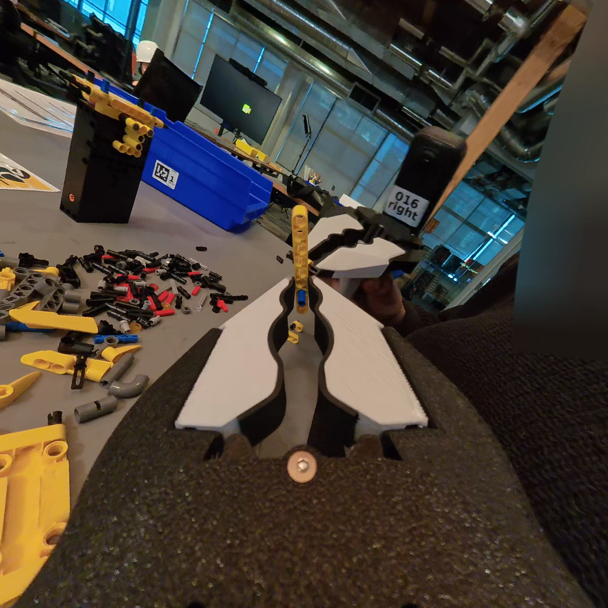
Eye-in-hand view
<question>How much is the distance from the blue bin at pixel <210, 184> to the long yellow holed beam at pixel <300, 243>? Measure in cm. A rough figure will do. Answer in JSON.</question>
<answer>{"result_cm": 39}</answer>
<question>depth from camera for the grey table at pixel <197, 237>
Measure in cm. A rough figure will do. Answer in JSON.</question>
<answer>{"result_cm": 38}</answer>
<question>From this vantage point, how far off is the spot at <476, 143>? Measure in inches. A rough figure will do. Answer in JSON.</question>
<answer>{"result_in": 89}</answer>
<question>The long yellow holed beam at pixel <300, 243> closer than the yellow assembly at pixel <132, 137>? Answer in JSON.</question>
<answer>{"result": true}</answer>
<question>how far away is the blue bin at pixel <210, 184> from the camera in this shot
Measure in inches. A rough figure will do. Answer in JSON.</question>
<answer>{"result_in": 17}</answer>
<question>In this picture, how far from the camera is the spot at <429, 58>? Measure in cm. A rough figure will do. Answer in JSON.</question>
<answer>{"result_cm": 348}</answer>
